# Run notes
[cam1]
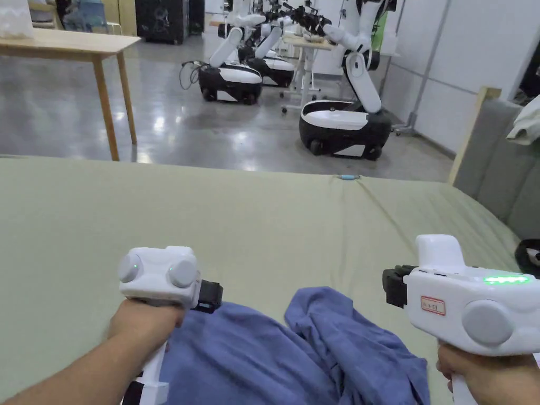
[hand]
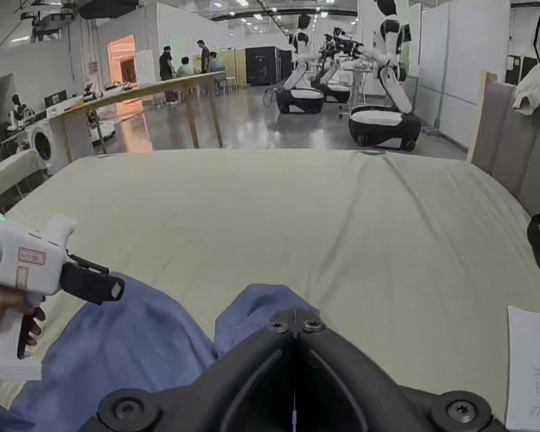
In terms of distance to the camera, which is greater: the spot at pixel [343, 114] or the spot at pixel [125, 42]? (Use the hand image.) spot at pixel [125, 42]
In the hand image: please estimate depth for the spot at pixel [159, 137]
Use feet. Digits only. 10.4
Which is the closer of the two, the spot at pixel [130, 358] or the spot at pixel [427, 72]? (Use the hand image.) spot at pixel [130, 358]
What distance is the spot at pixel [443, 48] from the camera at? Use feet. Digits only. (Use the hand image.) 6.5
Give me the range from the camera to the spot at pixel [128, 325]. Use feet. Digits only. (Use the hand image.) 1.0
